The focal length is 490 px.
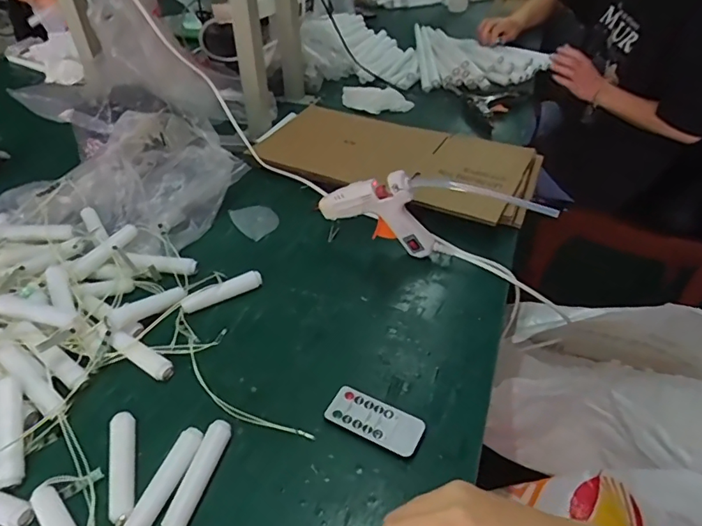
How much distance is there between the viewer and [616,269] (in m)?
1.478

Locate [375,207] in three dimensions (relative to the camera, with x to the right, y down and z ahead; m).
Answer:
(0.029, -0.065, 0.574)

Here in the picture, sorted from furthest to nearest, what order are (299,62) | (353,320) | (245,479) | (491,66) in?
(491,66), (299,62), (353,320), (245,479)

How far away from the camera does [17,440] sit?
40.4 centimetres

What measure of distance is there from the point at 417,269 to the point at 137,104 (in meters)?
0.484

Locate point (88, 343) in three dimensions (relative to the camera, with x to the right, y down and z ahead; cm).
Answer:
(-25.8, 7.9, 48.2)

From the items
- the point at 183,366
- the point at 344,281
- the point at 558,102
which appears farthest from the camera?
the point at 558,102

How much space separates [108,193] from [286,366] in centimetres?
34.0

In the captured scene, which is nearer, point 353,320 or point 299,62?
point 353,320

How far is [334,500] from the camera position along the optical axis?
1.268ft

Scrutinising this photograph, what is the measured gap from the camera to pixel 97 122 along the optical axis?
2.224 feet

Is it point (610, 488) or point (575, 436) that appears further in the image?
point (575, 436)

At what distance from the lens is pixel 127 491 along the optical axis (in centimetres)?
38.5

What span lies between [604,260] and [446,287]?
1.104 m

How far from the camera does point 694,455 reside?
0.792 metres

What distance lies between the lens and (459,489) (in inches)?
11.58

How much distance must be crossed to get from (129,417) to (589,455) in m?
0.624

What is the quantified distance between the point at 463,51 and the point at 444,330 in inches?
32.41

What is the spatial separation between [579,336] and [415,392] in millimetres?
552

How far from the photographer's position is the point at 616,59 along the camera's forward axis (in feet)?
4.127

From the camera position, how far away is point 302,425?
432mm

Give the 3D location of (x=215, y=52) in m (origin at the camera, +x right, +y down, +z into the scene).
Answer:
(-0.296, -0.459, 1.072)

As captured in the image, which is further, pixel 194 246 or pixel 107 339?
pixel 194 246
